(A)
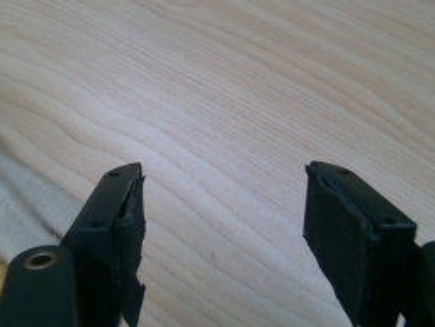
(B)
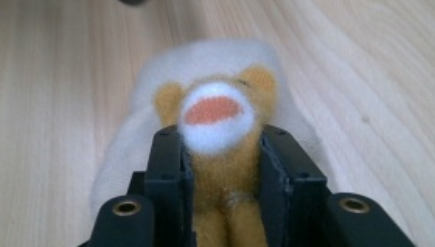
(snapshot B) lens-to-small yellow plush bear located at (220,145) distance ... 8.5 cm.
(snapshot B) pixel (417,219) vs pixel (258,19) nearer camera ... Pixel (417,219).
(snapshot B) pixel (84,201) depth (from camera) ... 17.4 cm.
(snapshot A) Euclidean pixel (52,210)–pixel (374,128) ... 17.2 cm.
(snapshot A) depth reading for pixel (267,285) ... 16.2 cm.
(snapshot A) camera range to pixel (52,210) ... 16.6 cm.
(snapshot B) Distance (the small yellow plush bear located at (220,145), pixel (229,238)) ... 2.4 cm.
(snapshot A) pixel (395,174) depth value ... 19.3 cm.
